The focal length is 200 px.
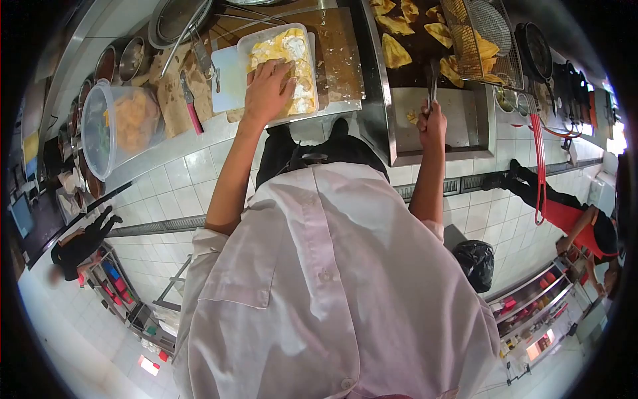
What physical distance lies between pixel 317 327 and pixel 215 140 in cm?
56.9

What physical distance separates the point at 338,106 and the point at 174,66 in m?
0.54

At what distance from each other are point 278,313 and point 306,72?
1.516 feet

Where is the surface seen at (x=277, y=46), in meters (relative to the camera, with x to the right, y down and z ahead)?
(-0.101, -0.373, 0.387)

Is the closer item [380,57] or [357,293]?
[357,293]

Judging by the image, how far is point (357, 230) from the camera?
23.8 centimetres

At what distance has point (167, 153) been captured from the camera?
555 millimetres

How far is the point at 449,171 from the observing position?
4.309 feet

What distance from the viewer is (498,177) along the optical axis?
4.342 feet

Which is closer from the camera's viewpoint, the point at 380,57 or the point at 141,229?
the point at 380,57

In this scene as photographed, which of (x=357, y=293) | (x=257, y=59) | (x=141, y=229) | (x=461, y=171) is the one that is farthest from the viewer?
(x=141, y=229)

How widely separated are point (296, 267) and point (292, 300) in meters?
0.04

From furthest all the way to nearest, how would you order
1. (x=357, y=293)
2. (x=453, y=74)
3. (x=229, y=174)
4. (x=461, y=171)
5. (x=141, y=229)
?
(x=141, y=229) → (x=461, y=171) → (x=453, y=74) → (x=229, y=174) → (x=357, y=293)

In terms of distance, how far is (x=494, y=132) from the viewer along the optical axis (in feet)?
1.50

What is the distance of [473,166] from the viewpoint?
51.00 inches

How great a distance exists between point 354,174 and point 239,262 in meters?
0.20

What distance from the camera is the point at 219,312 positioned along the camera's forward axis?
181 millimetres

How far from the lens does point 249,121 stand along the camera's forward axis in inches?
14.35

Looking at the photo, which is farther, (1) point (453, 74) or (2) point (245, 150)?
(1) point (453, 74)

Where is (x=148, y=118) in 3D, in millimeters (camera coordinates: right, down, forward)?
(-540, -257, 436)

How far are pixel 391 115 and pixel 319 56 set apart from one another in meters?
0.24

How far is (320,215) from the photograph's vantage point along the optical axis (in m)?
0.25

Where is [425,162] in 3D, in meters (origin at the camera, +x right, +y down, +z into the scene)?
(0.246, -0.085, 0.420)
